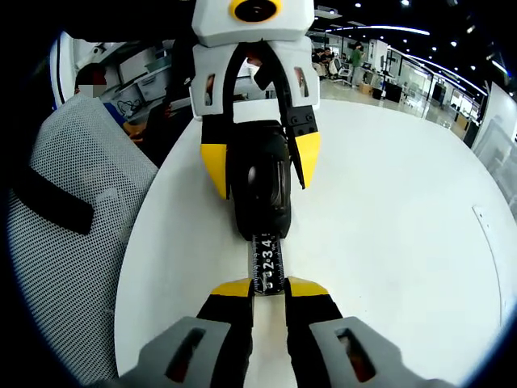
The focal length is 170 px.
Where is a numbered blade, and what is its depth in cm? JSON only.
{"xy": [266, 250], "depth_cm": 13.1}
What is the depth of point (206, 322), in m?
0.054
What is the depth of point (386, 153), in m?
0.240
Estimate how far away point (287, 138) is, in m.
0.129
